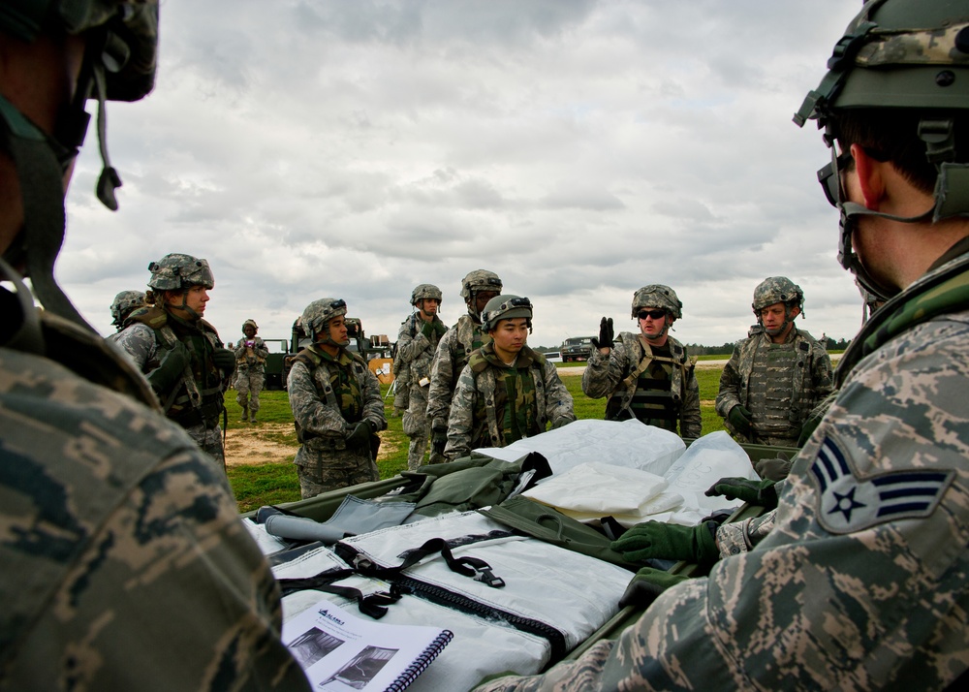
How far does the combat helmet at (180, 273) lie from the point of view of this shot?
A. 1156 cm B. 607 cm C. 318 cm
C.

How far from the soldier in camouflage uniform at (181, 348) is the combat helmet at (180, 273)?
A. 31 cm B. 17 cm C. 54 cm
A.

Longest side of the combat helmet at (180, 273) — how long?
A. 25 cm B. 13 cm
A.

